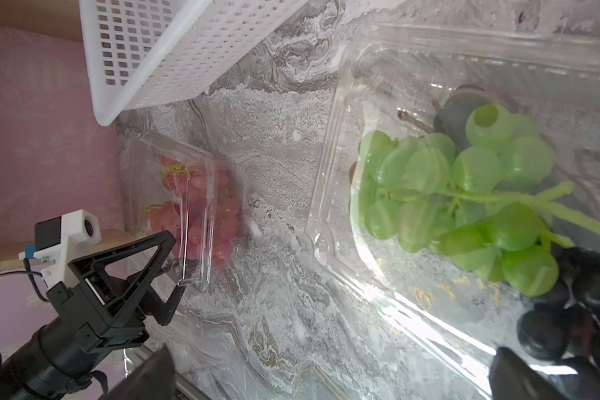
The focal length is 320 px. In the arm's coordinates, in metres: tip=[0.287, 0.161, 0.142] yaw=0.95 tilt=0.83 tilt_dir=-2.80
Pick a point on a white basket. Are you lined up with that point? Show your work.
White basket: at (163, 46)
Going straight down, the gripper lands at: (476, 270)
Error right in the image ≈ -0.173 m
Error up in the image ≈ 0.135 m
Image right, in the arm's axes = (cos(yaw), sin(yaw)) = (cos(0.95), sin(0.95)) = (0.582, 0.813)
Image up, in the arm's axes = (-sin(yaw), cos(yaw)) = (-0.813, 0.582)
Move = error right × image right + error up × image up = -0.173 × (0.582, 0.813) + 0.135 × (-0.813, 0.582) = (-0.210, -0.062) m
Target = tip + move = (0.287, 0.161) + (-0.210, -0.062) = (0.077, 0.099) m
Distance to move = √((-0.210)² + (-0.062)²) = 0.219 m
Lined up (within 0.02 m)? 0.219 ≥ 0.02, so no
